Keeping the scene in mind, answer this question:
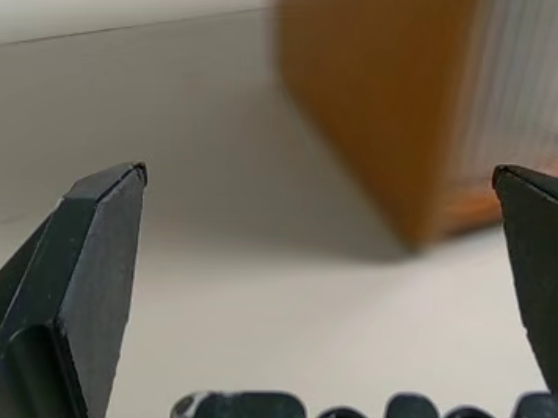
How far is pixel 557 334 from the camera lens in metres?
0.087

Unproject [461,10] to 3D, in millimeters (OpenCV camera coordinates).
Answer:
(48, -53, 159)

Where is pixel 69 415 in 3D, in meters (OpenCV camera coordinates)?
(-0.025, 0.025, 0.075)

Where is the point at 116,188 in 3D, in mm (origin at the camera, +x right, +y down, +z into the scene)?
(-24, -3, 92)

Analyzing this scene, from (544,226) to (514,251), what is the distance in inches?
0.48

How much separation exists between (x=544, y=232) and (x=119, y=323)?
0.064m

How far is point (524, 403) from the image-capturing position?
63 mm

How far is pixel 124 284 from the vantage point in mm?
96

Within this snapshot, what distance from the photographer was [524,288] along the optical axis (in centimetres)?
9.9

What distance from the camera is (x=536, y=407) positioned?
0.063 metres

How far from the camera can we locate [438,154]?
0.195m

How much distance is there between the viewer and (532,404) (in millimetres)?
63

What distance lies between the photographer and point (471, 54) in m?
0.169

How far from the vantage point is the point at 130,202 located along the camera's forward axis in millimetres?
99
